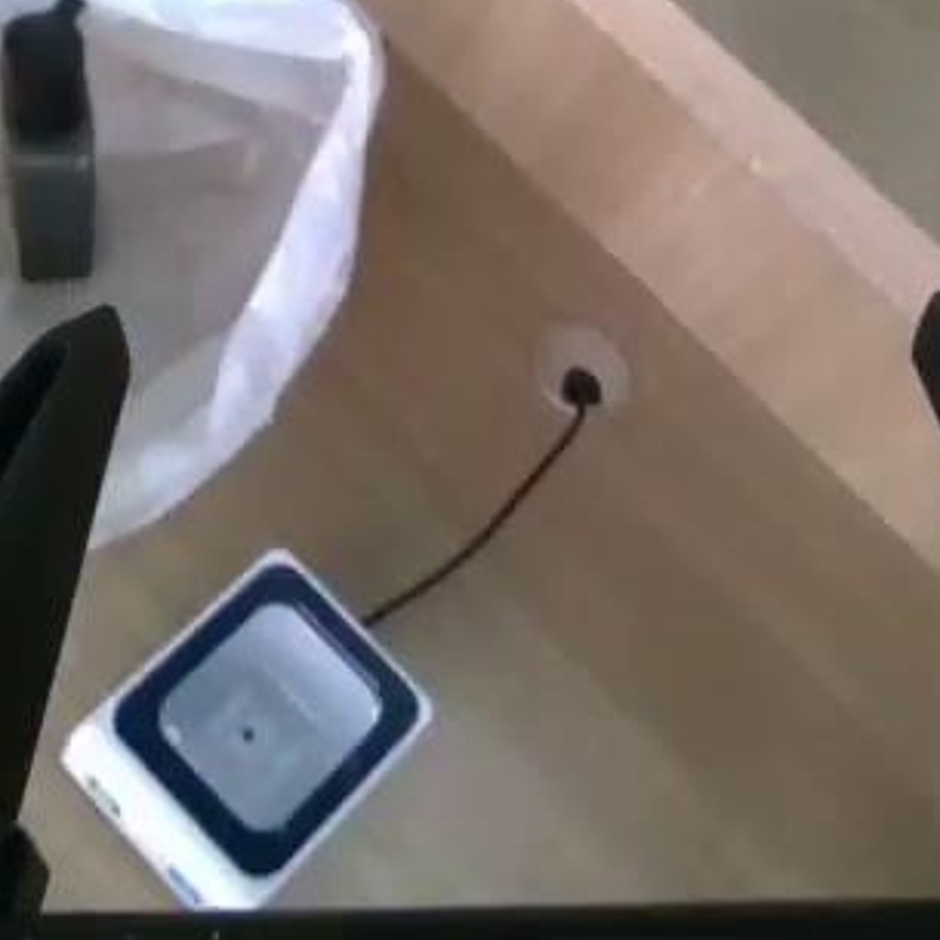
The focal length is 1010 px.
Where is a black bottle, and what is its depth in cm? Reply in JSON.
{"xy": [47, 143], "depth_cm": 42.1}
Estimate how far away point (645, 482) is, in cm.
54.2
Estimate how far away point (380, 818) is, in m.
0.436
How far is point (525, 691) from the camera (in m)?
0.480
